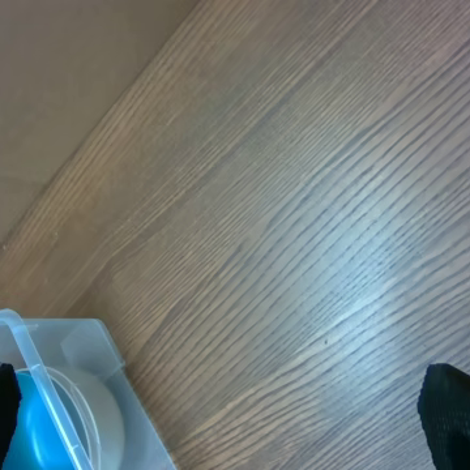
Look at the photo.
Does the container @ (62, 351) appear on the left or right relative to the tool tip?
Left, judging by the image.

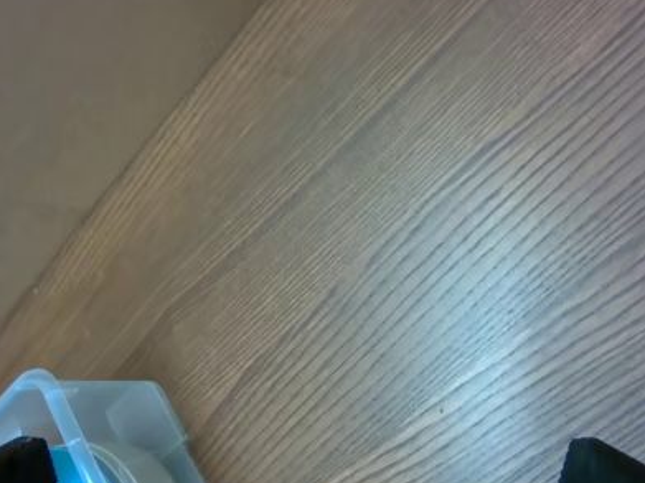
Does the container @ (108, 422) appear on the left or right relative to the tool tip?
Left, judging by the image.

